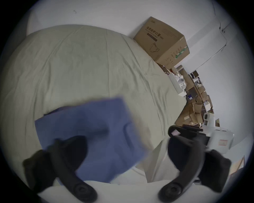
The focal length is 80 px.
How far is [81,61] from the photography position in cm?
23.5

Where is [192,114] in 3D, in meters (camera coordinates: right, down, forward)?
(1.125, 0.213, 0.976)

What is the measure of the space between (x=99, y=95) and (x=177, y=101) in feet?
2.099

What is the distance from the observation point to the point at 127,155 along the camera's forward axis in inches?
6.68

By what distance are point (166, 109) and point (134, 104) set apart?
0.243 m

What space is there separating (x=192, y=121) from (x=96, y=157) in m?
1.549

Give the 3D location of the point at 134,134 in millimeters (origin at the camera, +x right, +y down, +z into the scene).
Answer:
(24, 101, 217)

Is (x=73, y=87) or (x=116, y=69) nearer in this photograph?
(x=73, y=87)

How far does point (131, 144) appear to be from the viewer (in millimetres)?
191

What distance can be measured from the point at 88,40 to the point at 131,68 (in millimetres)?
331

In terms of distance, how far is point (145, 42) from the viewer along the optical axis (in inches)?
30.90

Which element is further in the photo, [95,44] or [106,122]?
[95,44]

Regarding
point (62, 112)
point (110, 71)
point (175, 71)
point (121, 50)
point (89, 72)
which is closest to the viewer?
point (62, 112)

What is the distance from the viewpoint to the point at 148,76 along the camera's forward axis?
0.448 metres

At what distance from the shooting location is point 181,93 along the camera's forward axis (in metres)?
0.688

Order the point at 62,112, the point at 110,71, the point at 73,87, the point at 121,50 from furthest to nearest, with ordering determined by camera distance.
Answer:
1. the point at 121,50
2. the point at 110,71
3. the point at 73,87
4. the point at 62,112

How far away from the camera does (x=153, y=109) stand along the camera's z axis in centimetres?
32.6

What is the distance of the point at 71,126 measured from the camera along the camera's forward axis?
0.124 meters

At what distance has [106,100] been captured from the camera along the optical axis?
0.708ft

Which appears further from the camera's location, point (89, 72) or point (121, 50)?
point (121, 50)

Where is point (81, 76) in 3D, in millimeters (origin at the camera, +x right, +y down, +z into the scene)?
(-150, -83, 210)

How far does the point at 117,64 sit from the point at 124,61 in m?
0.072

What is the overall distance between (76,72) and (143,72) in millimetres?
361
